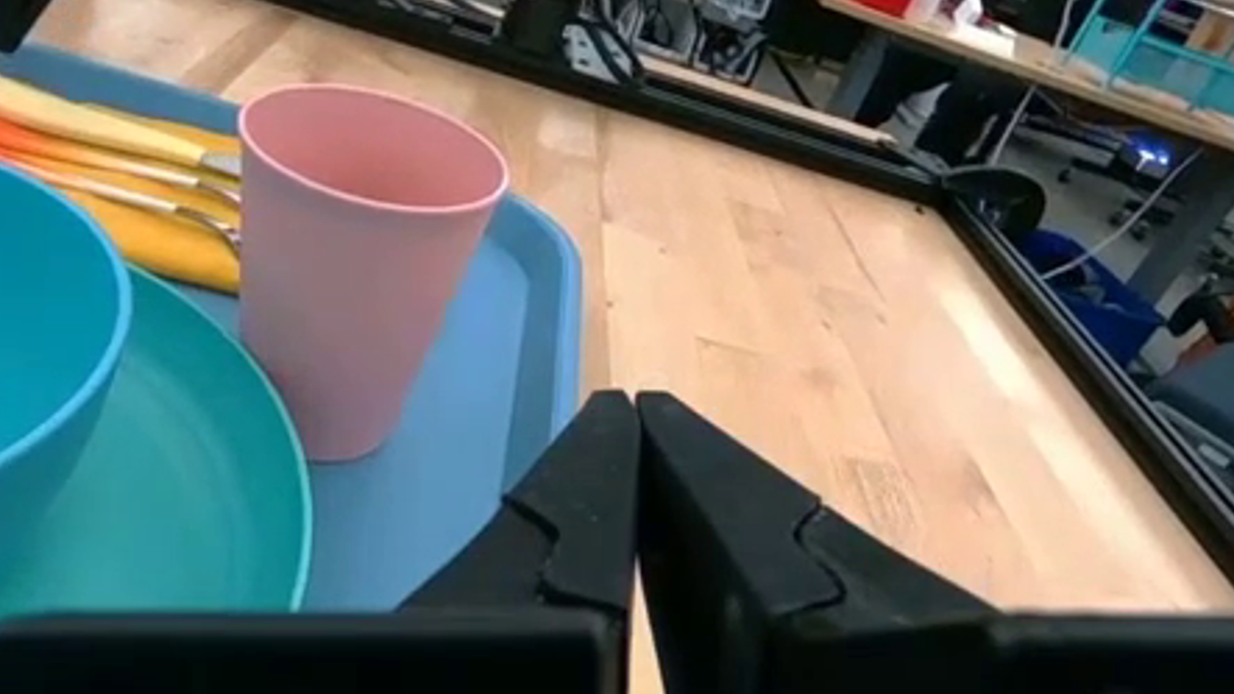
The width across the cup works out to 6.9 cm.
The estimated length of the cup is 12.2 cm.
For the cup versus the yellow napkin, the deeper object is the yellow napkin.
